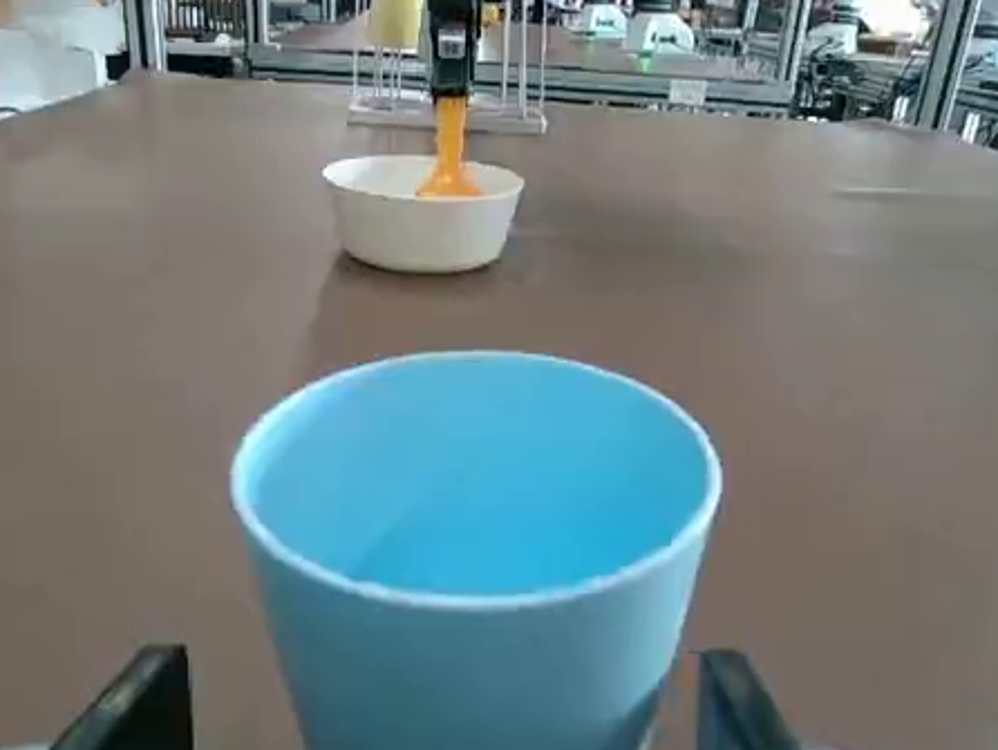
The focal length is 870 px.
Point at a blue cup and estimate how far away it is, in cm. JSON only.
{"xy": [479, 525], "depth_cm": 17.3}
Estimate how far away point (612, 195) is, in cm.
72.1
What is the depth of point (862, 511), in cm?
29.2
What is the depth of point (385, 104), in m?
1.104
